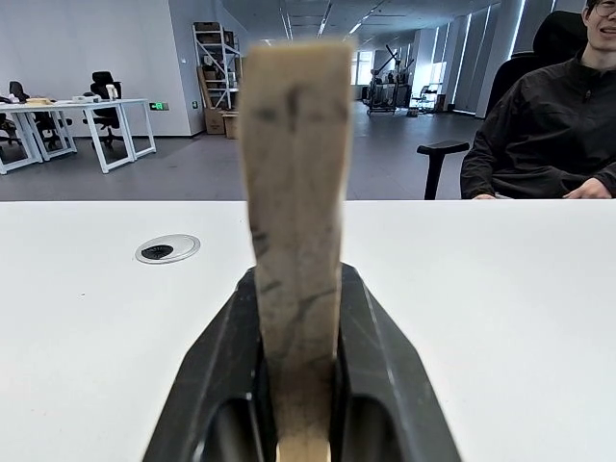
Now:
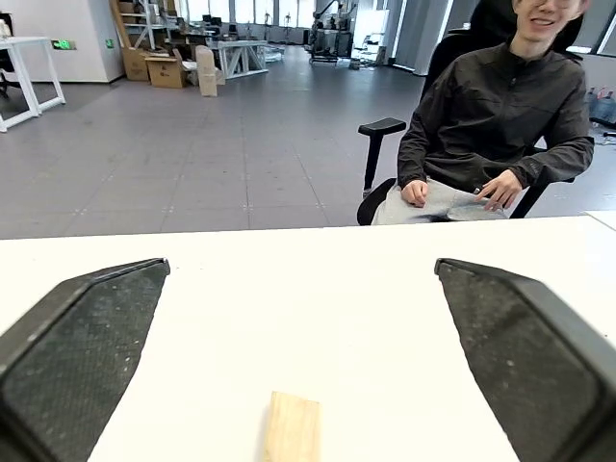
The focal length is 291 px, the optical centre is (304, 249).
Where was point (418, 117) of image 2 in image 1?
[482, 136]
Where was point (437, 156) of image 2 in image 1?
[506, 172]
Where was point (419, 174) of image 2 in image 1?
[486, 189]
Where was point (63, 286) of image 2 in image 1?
on the gripper
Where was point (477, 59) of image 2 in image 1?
[545, 75]
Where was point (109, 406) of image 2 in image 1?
on the gripper
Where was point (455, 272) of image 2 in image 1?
on the gripper
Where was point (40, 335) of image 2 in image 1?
on the gripper
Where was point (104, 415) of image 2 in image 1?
on the gripper
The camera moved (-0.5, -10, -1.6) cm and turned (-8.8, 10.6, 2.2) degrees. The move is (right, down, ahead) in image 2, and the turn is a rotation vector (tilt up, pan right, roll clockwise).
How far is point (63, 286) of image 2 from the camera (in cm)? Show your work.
Same point in image 1: it moves with the camera, so can't triangulate
Depth by eye ~ 6.6 cm
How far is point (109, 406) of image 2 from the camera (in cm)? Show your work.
Same point in image 1: it moves with the camera, so can't triangulate
Depth by eye ~ 6.8 cm
